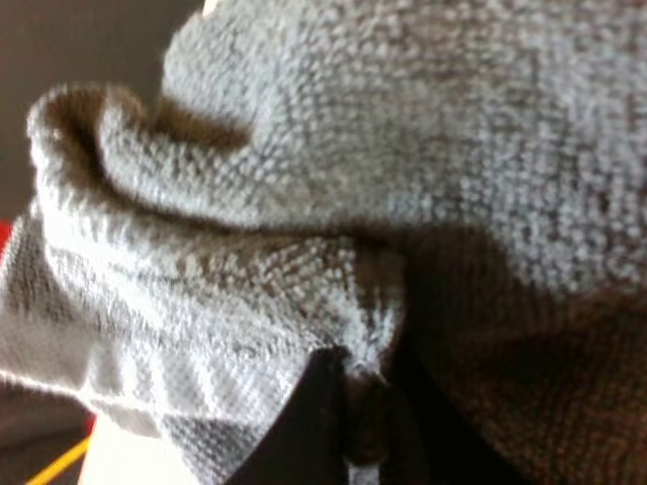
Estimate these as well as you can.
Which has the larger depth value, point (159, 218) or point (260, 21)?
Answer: point (159, 218)
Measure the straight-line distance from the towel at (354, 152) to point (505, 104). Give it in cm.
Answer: 2.6 centimetres
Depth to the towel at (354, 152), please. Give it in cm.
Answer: 10.4 centimetres
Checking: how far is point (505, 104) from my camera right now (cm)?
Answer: 9.1 centimetres
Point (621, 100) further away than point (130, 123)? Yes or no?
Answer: no
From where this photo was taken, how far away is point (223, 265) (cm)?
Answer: 11.9 centimetres
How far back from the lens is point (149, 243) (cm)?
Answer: 12.9 centimetres
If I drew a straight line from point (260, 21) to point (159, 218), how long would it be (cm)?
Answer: 4.7 centimetres
